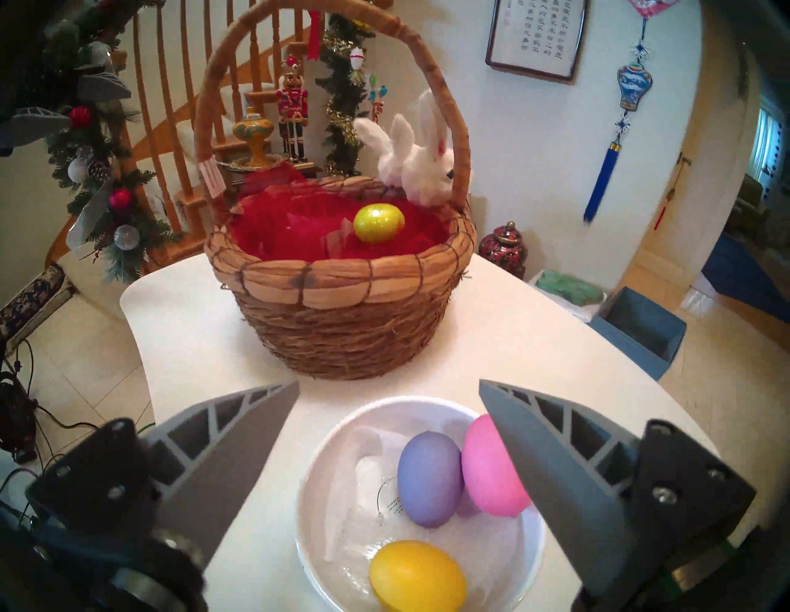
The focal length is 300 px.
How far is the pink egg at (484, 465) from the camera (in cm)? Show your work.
True size ≈ 4.9 cm
Opposite edges: (467, 430), (509, 517)
Size in the image = √((509 − 467)² + (517 − 430)²) = 97 px
Distance from the camera = focal length × true size ÷ size in the image = 300 × 4.9 ÷ 97 = 15.2 cm
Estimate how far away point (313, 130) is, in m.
1.12
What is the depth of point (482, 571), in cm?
14.1
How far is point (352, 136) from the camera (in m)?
1.12
